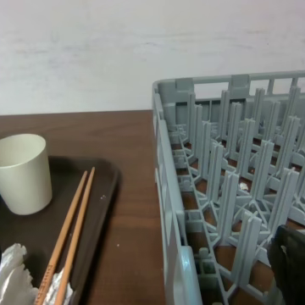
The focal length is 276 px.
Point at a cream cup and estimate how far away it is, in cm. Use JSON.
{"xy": [20, 174], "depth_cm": 30.4}
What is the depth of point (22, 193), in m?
0.322
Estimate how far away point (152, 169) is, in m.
0.423
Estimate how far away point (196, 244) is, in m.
0.284
